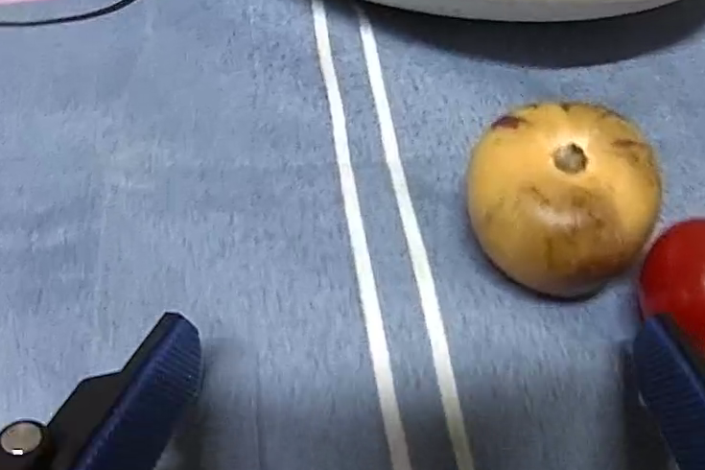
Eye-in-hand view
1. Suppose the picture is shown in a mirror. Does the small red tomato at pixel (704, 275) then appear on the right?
no
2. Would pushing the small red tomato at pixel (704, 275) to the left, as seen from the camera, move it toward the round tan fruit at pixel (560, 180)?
yes
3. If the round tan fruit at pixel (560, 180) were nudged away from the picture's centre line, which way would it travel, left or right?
right
